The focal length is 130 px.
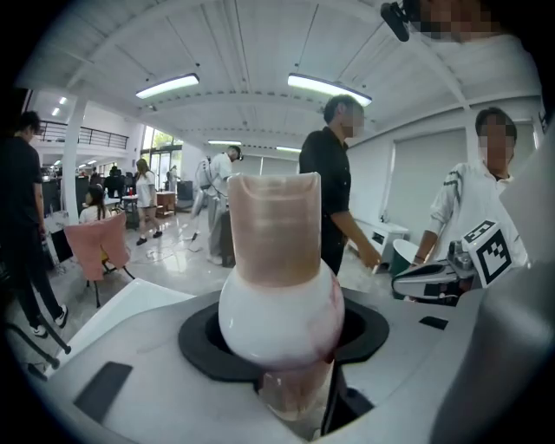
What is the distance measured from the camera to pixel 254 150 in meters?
4.723

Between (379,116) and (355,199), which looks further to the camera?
(355,199)

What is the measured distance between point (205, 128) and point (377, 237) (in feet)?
16.316

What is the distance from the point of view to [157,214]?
9.203 feet

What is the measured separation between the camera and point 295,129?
10.135ft

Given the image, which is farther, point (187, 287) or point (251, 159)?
point (251, 159)

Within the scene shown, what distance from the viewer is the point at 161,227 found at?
2.351 m

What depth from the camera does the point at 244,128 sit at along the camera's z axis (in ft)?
10.379

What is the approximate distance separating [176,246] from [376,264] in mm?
2562

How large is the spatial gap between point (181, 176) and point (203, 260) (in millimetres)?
4633

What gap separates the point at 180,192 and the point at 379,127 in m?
6.325

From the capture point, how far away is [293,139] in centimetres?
359.6

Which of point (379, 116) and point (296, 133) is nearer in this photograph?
point (379, 116)

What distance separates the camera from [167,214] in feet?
10.115

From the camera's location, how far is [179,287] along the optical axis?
3.740 ft

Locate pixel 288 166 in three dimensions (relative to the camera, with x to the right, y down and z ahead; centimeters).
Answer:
(35.9, -225.5, 509.3)

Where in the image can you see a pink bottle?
[279,287]

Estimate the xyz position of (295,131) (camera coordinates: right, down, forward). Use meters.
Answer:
(0.433, -2.479, 3.180)
